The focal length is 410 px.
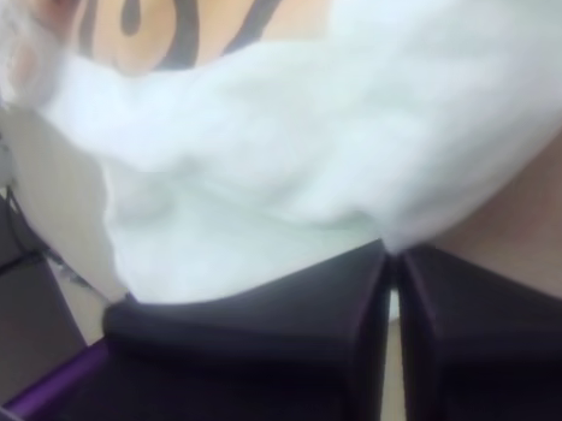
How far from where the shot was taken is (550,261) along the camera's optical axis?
104 millimetres

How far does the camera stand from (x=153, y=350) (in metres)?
0.04

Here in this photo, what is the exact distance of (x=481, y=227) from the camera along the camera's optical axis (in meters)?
0.11

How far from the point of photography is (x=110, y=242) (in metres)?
0.29

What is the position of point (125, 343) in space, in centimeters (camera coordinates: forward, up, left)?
(4.6, -1.6, 1.9)

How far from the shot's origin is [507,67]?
0.08 m

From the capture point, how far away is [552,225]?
3.93 inches

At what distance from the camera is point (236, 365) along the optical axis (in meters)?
0.04

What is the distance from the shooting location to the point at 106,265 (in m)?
0.31

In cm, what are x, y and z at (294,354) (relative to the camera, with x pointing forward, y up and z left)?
(4.0, -1.5, -0.1)

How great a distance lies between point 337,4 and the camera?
10.4 cm
